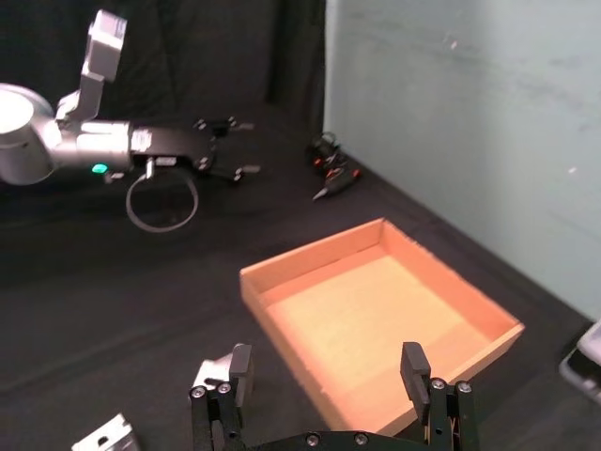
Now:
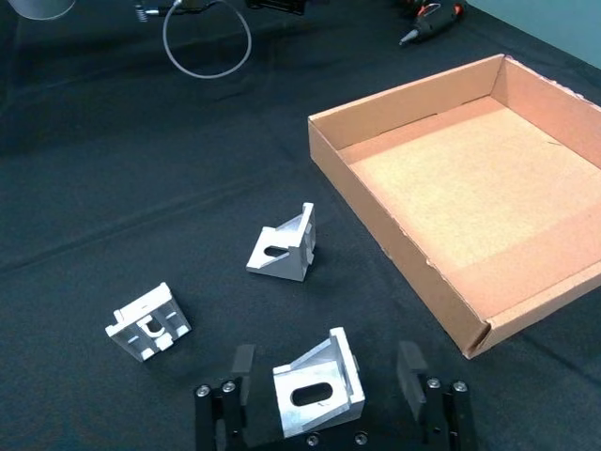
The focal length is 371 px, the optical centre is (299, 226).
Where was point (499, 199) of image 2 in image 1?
[380, 332]
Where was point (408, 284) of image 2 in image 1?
[313, 405]
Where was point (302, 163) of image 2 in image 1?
[236, 303]
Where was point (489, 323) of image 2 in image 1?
hidden
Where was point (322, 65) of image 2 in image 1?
[253, 214]
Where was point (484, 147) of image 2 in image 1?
[371, 288]
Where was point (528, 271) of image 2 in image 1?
[397, 390]
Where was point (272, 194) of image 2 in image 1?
[210, 331]
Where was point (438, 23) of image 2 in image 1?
[341, 184]
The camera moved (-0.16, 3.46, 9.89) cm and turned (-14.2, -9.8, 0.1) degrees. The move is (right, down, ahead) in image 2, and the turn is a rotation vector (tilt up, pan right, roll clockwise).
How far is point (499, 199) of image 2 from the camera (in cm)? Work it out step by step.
Match in image 1: (380, 332)
Lens distortion: small
With the camera's turn undone = (380, 332) rotated by (14.2, 9.8, -0.1) degrees = (445, 240)
Disparity in x = 445 - 499 = -54 px
Pixels from centre = 445 - 299 = 146 px
Depth = (focal length × move right - pixels from centre × move ahead) / disparity = (371 × (-0.16) - 146 × 9.89) / (-54) = (-59.36 - 1443.94) / (-54) = -1503.3 / (-54) = 27.8 cm
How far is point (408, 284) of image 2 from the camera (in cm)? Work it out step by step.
Match in image 1: (313, 405)
Lens distortion: small
With the camera's turn undone = (313, 405) rotated by (14.2, 9.8, -0.1) degrees = (374, 304)
Disparity in x = 374 - 408 = -34 px
Pixels from centre = 374 - 299 = 75 px
Depth = (focal length × move right - pixels from centre × move ahead) / disparity = (371 × (-0.16) - 75 × 9.89) / (-34) = (-59.36 - 741.75) / (-34) = -801.11 / (-34) = 23.6 cm
